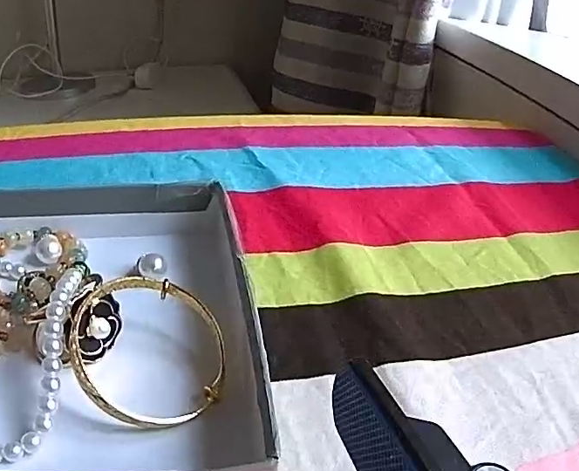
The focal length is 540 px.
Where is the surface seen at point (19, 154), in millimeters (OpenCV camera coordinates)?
(-198, -61, 360)

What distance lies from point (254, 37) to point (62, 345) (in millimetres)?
1042

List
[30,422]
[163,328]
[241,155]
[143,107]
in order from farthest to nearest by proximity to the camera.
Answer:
[143,107] → [241,155] → [163,328] → [30,422]

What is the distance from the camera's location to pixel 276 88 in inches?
35.04

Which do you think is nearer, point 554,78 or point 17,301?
point 17,301

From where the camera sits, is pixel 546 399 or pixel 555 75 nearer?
pixel 546 399

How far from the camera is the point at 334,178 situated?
370 mm

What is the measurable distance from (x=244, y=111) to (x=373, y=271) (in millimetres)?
654

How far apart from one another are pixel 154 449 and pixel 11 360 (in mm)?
75

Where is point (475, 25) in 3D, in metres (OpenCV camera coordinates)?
(0.256, -0.263, 0.637)

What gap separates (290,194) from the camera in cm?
33.9

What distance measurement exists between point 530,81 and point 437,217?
273 mm

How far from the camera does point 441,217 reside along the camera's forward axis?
0.339m

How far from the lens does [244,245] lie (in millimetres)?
291

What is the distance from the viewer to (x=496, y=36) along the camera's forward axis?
23.53 inches

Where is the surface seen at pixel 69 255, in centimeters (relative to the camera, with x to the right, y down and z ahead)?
(-10.0, 1.0, 23.0)

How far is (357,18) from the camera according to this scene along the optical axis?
790mm

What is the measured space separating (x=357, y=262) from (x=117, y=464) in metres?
0.163

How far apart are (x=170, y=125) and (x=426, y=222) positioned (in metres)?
0.219

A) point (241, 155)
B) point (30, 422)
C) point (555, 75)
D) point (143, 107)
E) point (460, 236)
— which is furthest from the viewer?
point (143, 107)

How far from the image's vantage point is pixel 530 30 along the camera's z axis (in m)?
0.696

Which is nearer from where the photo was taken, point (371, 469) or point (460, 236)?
point (371, 469)

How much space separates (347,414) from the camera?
0.109 metres
